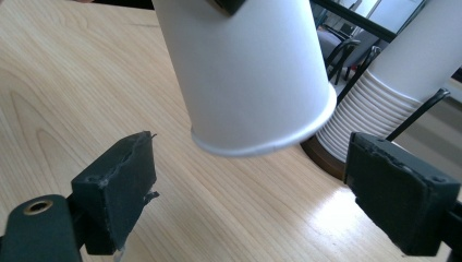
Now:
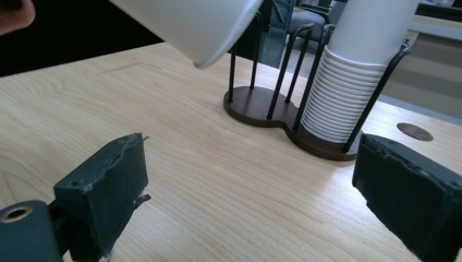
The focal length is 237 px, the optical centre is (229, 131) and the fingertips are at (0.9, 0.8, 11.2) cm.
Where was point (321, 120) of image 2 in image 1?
[339, 138]
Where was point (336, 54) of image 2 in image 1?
[376, 76]
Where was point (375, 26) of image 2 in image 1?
[425, 61]
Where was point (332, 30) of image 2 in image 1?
[378, 52]
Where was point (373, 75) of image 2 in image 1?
[406, 109]
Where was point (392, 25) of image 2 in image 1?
[442, 65]
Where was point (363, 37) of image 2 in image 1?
[409, 68]
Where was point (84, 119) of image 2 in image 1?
[104, 64]
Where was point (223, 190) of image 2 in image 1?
[232, 176]
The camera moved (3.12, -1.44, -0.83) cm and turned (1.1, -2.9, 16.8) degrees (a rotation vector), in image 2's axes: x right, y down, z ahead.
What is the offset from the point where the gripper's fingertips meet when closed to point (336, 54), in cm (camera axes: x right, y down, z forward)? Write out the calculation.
In image 1: (376, 76)
Lens distortion: small
With the camera's turn undone = (376, 76) rotated by (-1.1, 2.9, -16.8) degrees = (370, 36)
Parallax in x = 370 - 336 = 34 px
Pixels from centre = 370 - 229 = 141 px
Depth = (focal length * move right - pixels from centre * move ahead) / parallax = (237 * 3.12 - 141 * (-0.83)) / 34 = (739.44 - (-117.03)) / 34 = 856.47 / 34 = 25.2 cm
Right of the camera = (x - centre x) * depth / focal length = (336 - 229) * 25.2 / 237 = 11.4 cm
Down from the camera = (y - centre y) * depth / focal length = (54 - 131) * 25.2 / 237 = -8.2 cm
From the fingertips = (right, down, depth) - fingertips = (11.4, -8.2, 25.2) - (0.9, 0.8, 11.2) = (10.5, -9.0, 14.0) cm
Would closing now pinch that exact spot? no
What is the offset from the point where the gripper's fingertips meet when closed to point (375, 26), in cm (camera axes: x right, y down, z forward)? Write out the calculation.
In image 1: (425, 61)
Lens distortion: small
With the camera's turn undone = (425, 61) rotated by (-1.1, 2.9, -16.8) degrees = (415, 6)
Parallax in x = 415 - 375 = 40 px
Pixels from centre = 415 - 229 = 186 px
Depth = (focal length * move right - pixels from centre * move ahead) / parallax = (237 * 3.12 - 186 * (-0.83)) / 40 = (739.44 - (-154.38)) / 40 = 893.82 / 40 = 22.3 cm
Right of the camera = (x - centre x) * depth / focal length = (375 - 229) * 22.3 / 237 = 13.7 cm
Down from the camera = (y - centre y) * depth / focal length = (26 - 131) * 22.3 / 237 = -9.9 cm
From the fingertips = (right, down, depth) - fingertips = (13.7, -9.9, 22.3) - (0.9, 0.8, 11.2) = (12.8, -10.7, 11.1) cm
Would closing now pinch that exact spot? no
